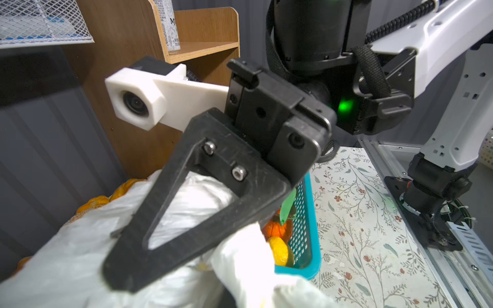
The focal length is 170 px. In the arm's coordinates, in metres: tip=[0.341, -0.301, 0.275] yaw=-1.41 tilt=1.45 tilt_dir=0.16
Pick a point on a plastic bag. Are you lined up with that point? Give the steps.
Plastic bag: at (80, 253)
Going straight down, the gripper lands at: (245, 254)
Gap right in the image ≈ -0.063 m
Gap up in the image ≈ -0.014 m
Image right, in the arm's axes = (cos(yaw), sin(yaw)) = (cos(-1.41), sin(-1.41)) = (0.160, -0.987)
Image up, in the arm's axes = (-sin(yaw), cos(yaw)) = (0.987, 0.160)
Move = gap right * image right + gap up * image up = -0.063 * (0.160, -0.987) + (-0.014) * (0.987, 0.160) = (-0.024, 0.060) m
Target = tip + move = (0.341, -0.301) + (-0.024, 0.060) = (0.317, -0.241) m
Length of the move = sqrt((-0.024)^2 + 0.060^2) = 0.065 m
Lined up (within 0.02 m)? 0.065 >= 0.02, so no
